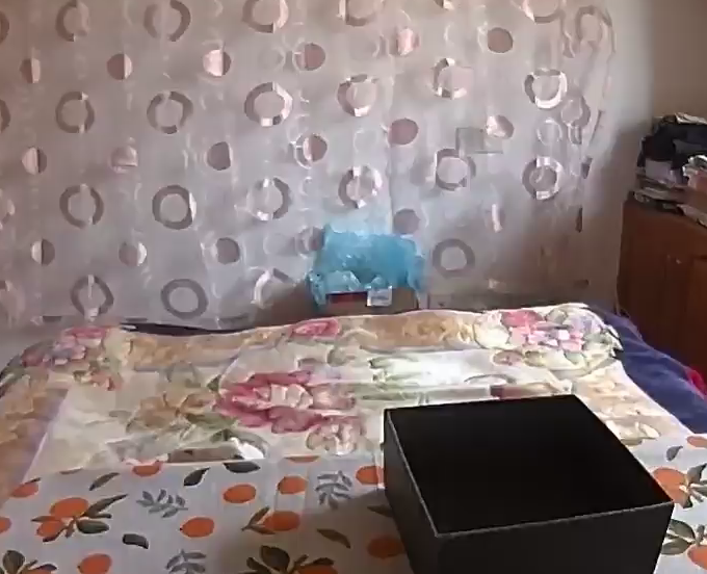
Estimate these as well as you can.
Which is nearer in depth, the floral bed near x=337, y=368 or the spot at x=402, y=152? The floral bed near x=337, y=368 is nearer the lens.
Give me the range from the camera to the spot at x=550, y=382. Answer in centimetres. Around 123.8 cm.
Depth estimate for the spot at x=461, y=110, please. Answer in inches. Roughly 84.1 in.
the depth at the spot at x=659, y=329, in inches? 81.4 in, roughly.
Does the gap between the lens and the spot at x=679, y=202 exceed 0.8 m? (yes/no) yes
